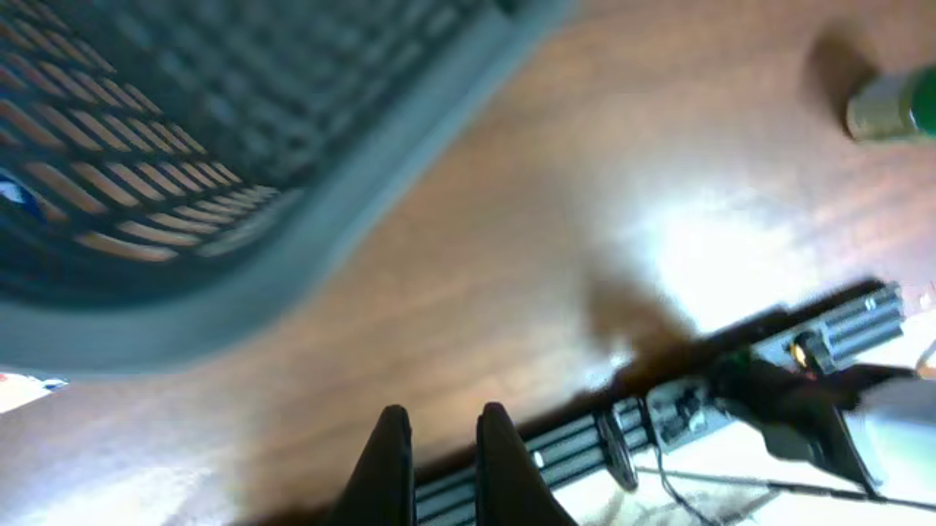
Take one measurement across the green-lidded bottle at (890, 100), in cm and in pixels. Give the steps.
True size ≈ 5.5 cm
Edge pixels: (890, 76), (892, 139)
Size in pixels = √((892 − 890)² + (139 − 76)²) = 63 px
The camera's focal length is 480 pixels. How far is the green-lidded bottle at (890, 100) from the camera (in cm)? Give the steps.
Distance = focal length × true size ÷ size in pixels = 480 × 5.5 ÷ 63 = 41.9 cm
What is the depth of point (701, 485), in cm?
49.0
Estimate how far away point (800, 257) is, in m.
0.479
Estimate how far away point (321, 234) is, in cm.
12.2
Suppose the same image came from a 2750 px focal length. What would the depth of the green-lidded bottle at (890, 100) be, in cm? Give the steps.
Distance = focal length × true size ÷ size in pixels = 2750 × 5.5 ÷ 63 = 240.1 cm
